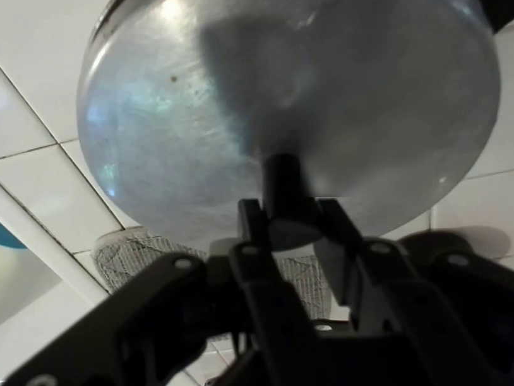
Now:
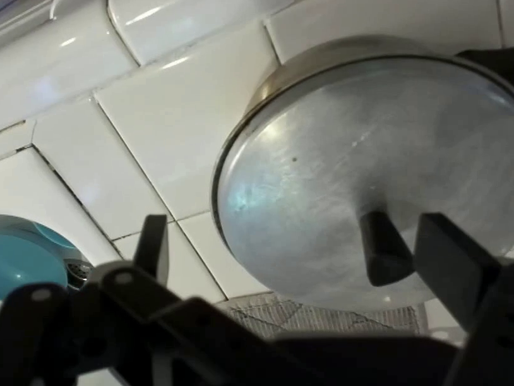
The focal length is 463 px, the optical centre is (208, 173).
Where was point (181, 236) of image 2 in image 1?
[66, 162]
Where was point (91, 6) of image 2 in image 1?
out of view
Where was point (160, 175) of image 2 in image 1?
[32, 88]
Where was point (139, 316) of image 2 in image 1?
on the gripper
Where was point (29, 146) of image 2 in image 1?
out of view
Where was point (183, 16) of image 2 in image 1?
out of view
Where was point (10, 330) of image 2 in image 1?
on the gripper
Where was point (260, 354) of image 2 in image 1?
on the gripper
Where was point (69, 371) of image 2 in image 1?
on the gripper
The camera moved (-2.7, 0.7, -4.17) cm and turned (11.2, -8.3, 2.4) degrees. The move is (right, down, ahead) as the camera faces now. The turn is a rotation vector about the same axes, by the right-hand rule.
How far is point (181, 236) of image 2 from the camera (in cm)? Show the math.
Match in image 1: (66, 162)
Lens distortion: small
With the camera's turn undone = (66, 162) rotated by (-11.2, 8.3, -2.4) degrees = (137, 257)
Parallax in x = 137 - 181 = -44 px
Pixels from centre = 137 - 208 = -71 px
Depth = (focal length · move right - pixels from centre · move ahead) / parallax = (463 · (-2.7) - (-71) · (-4.17)) / (-44) = (-1250.1 - 296.07) / (-44) = -1546.17 / (-44) = 35.1 cm
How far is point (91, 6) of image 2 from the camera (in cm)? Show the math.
Match in image 1: out of view, so can't triangulate
Depth ≈ 25.5 cm
